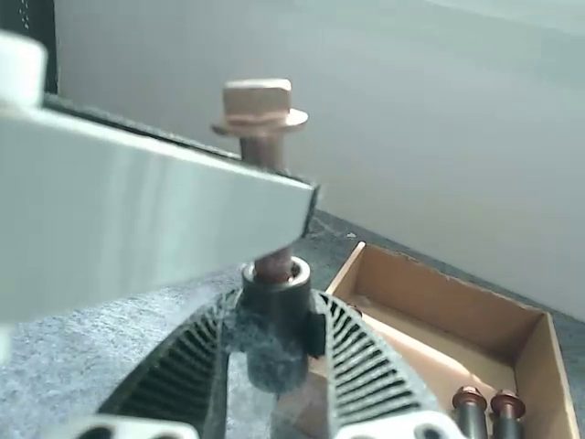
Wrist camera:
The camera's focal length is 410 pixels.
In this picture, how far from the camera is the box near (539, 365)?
0.281 m
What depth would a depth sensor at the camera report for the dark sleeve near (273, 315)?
0.104 m
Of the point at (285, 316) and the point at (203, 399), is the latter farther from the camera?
no
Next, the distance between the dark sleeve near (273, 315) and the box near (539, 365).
0.255 m
